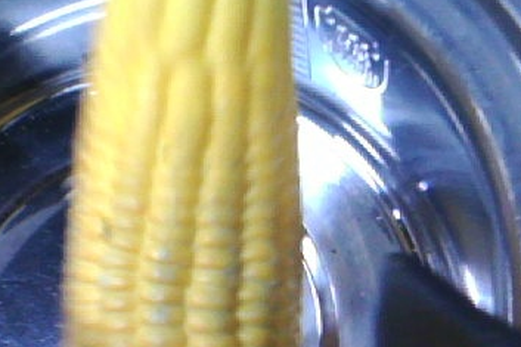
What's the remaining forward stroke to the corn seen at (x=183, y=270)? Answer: Around 1.0cm to go.
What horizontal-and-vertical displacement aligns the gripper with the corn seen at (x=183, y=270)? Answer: 0.4cm to the right and 0.2cm up in the tool frame.
